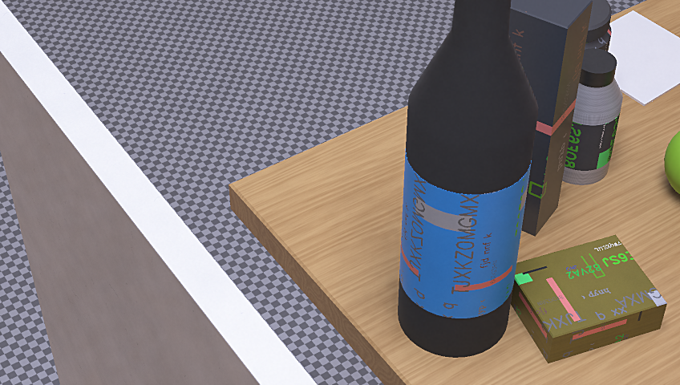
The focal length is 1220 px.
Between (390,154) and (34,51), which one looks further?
(390,154)

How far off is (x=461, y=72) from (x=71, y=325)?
0.337 metres

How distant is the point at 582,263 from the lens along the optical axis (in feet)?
2.746

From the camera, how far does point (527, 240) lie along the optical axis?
89.2cm

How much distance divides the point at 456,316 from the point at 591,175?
0.681ft

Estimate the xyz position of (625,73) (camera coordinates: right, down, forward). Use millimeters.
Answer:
(242, -101, 1032)

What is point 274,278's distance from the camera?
7.001 ft

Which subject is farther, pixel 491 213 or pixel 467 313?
pixel 467 313

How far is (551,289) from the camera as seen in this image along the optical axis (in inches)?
32.27

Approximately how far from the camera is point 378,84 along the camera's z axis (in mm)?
2529

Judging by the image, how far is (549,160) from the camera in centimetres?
84.7

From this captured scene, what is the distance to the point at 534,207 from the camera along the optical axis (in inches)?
34.50

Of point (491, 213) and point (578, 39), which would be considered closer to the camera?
point (491, 213)

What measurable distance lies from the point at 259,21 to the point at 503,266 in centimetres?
199.2

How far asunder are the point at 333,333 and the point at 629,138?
3.713 feet

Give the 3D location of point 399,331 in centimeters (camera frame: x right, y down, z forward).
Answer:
(4.1, 9.5, 82.9)

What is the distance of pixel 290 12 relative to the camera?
271.5 cm
